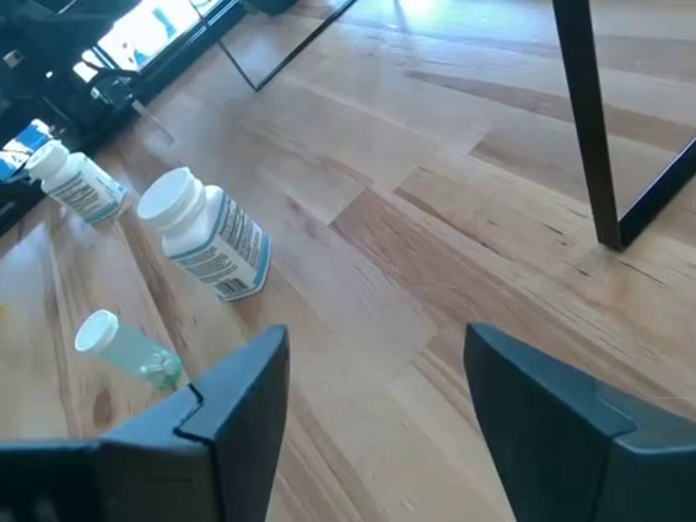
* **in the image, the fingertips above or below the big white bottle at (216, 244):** below
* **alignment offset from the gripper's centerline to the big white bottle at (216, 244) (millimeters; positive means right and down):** [-85, 33]
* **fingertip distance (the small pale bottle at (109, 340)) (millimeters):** 212
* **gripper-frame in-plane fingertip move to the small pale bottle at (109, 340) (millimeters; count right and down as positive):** [-142, 78]
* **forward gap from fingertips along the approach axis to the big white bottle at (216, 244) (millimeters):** 171
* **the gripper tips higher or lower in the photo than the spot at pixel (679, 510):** higher
